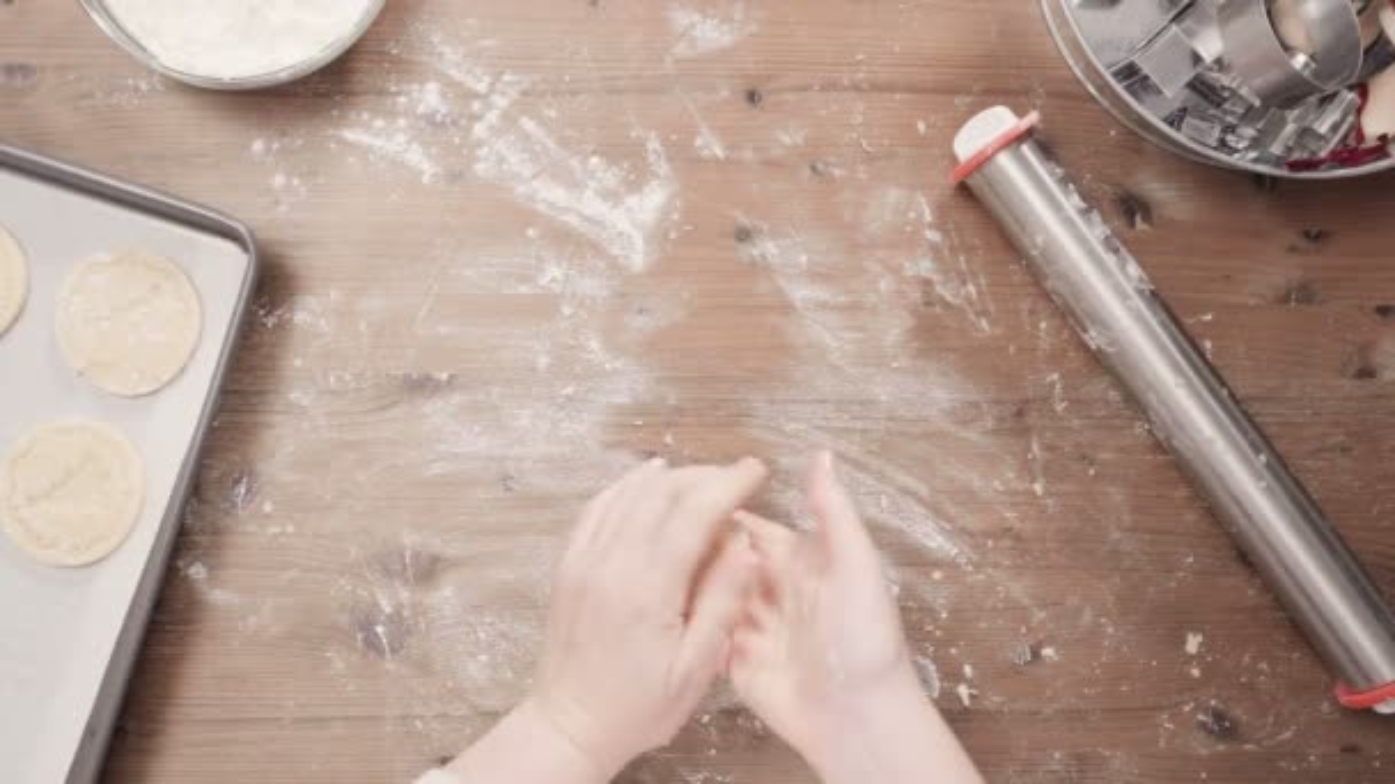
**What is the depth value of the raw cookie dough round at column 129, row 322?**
41.6 inches

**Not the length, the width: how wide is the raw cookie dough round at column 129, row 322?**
3.5 inches

